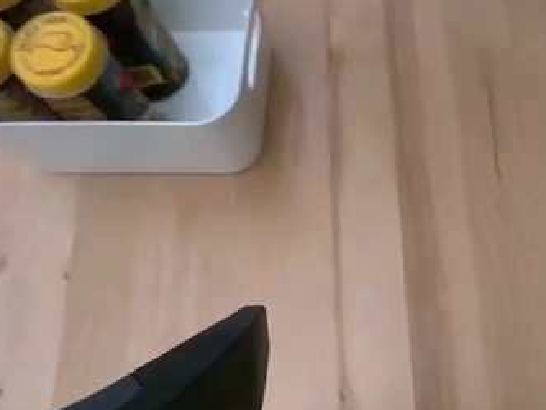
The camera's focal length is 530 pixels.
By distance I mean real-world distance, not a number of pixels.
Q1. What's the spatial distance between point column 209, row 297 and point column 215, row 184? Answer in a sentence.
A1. The 3D distance between point column 209, row 297 and point column 215, row 184 comes to 8.3 centimetres.

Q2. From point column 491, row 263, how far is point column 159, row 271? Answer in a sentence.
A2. The straight-line distance between point column 491, row 263 and point column 159, row 271 is 22.6 centimetres.

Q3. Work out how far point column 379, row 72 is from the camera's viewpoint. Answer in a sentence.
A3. The range from the camera to point column 379, row 72 is 40.4 centimetres.

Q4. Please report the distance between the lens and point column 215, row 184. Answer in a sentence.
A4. The camera sees point column 215, row 184 at a depth of 39.8 centimetres.

